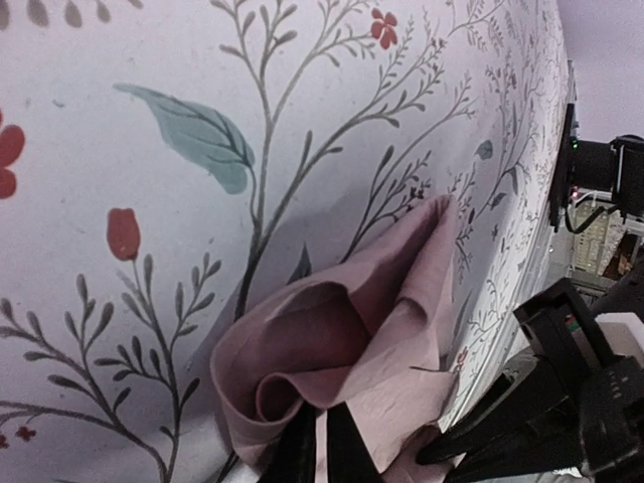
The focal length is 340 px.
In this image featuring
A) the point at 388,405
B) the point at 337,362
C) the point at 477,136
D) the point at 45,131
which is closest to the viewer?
the point at 45,131

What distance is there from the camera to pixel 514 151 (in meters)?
0.194

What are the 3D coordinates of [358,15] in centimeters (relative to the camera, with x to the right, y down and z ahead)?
(1.1, -6.2, 8.2)

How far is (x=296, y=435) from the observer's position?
0.071m

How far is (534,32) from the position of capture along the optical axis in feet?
0.722

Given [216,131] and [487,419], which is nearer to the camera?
[216,131]

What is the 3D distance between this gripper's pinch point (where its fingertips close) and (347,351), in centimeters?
2.0

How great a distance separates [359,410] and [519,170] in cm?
19.4

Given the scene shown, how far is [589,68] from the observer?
40.2cm

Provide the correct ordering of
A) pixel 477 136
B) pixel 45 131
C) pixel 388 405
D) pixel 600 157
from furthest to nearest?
pixel 600 157, pixel 477 136, pixel 388 405, pixel 45 131

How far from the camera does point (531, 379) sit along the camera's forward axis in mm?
115

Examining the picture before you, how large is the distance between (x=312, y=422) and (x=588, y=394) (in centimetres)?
11.1

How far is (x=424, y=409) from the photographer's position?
13.8cm

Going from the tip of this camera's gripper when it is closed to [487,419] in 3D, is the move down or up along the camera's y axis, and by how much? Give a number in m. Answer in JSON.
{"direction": "down", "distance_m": 0.027}

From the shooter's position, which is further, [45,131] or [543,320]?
[543,320]

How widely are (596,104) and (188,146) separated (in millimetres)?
682

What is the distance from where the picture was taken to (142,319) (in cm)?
5.9

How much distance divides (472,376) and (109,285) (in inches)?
9.59

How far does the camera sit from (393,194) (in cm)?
10.6

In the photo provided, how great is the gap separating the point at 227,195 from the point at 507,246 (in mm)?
208

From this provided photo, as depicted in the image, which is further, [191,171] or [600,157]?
[600,157]

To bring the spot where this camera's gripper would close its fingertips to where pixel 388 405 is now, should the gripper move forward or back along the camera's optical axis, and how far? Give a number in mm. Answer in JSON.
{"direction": "forward", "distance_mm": 22}

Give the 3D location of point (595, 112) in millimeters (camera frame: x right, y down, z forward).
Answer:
(503, -227, 457)

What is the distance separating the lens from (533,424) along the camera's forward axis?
0.420ft

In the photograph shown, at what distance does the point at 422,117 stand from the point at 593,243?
2.616 ft

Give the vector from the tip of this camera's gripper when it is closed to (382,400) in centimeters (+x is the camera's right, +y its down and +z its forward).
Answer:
(2.2, 0.7, 1.8)

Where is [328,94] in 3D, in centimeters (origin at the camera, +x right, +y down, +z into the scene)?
(0.2, -3.5, 8.0)
